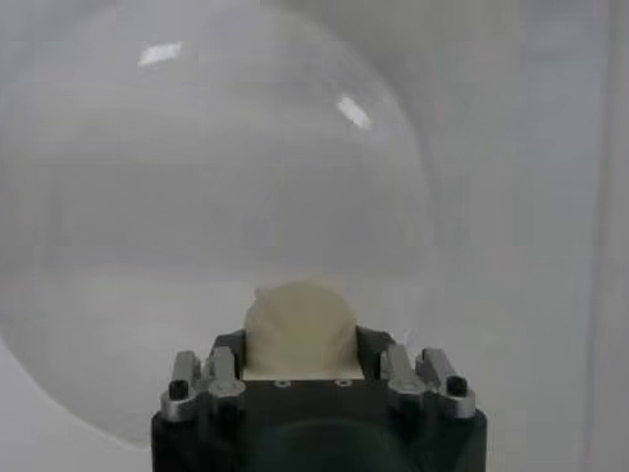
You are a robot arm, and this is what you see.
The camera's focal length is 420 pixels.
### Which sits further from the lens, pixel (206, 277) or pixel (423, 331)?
pixel (423, 331)

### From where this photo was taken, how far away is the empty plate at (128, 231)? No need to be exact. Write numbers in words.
two hundred eighty-three millimetres

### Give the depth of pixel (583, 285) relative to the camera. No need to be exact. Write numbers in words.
four hundred twenty-three millimetres

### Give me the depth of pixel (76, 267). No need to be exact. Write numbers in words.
two hundred seventy-one millimetres

